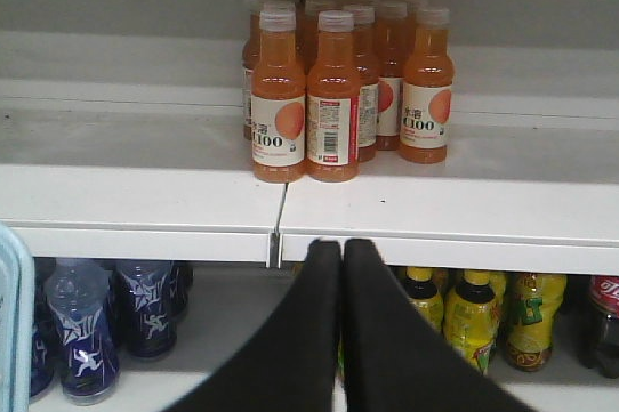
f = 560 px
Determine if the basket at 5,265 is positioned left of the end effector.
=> Yes
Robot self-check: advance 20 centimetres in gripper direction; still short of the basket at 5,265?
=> No
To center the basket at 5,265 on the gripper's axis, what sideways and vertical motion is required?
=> Left by 13.7 centimetres, then down by 6.1 centimetres
